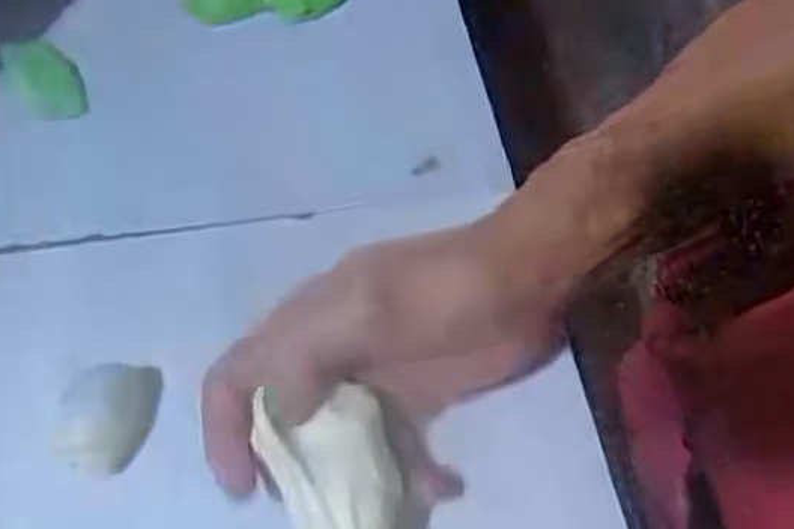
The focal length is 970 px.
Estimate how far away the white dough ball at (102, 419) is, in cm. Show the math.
Endpoints: (110, 363), (110, 477)
Physical size ≈ 4.5 cm
Size in pixels = 477 - 363 = 114 px
Distance = focal length × physical size / size in pixels = 970 × 4.5 / 114 = 38.3 cm
